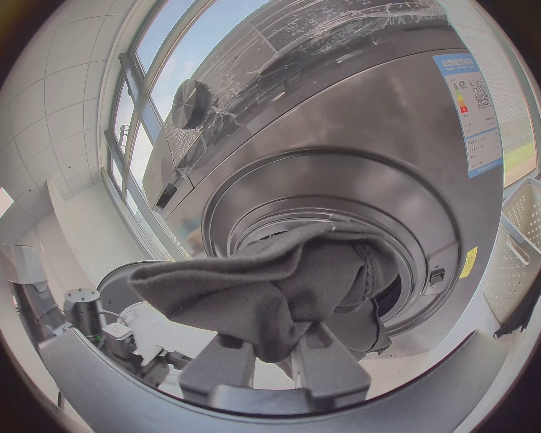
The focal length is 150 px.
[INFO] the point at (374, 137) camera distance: 9 centimetres
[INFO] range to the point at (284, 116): 11 centimetres
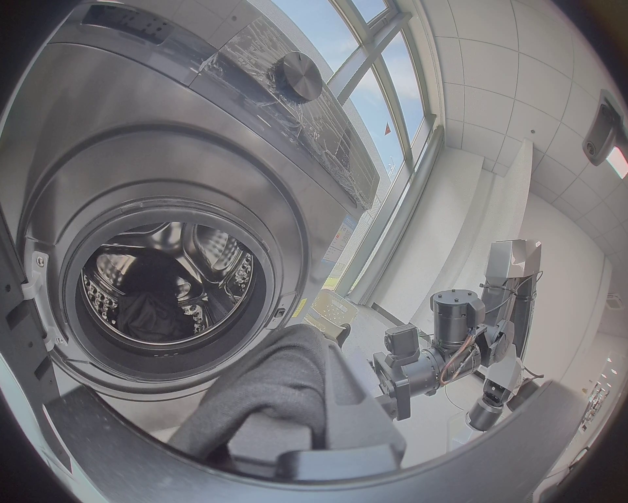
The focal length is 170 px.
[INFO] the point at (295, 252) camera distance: 29 centimetres
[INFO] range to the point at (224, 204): 17 centimetres
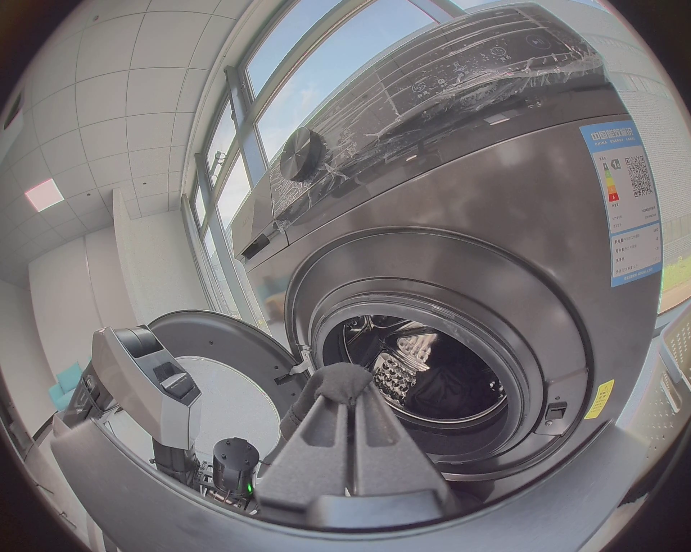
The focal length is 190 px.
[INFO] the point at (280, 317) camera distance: 34 centimetres
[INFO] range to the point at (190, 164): 215 centimetres
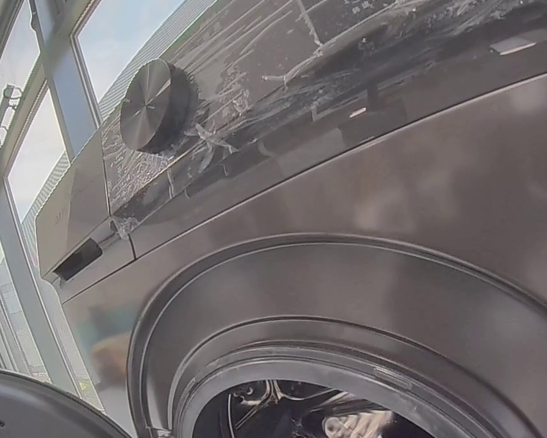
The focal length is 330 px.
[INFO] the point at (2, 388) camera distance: 23 centimetres
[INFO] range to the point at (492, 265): 12 centimetres
